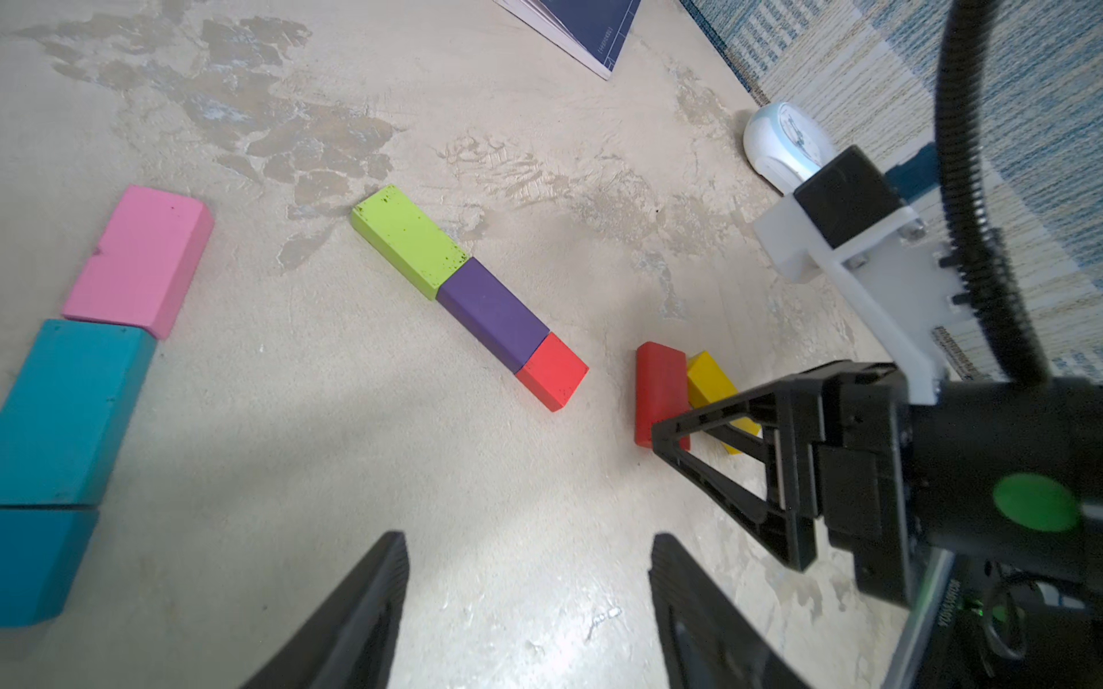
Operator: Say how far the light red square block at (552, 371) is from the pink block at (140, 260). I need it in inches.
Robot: about 7.5 inches
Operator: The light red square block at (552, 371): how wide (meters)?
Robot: about 0.030 meters
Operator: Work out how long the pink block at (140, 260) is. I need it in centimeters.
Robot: about 6.1 centimeters
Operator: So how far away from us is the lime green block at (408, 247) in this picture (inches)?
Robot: about 8.4 inches
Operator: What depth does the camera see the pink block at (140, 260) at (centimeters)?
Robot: about 16.2 centimeters
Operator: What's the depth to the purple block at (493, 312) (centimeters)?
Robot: about 21.7 centimeters
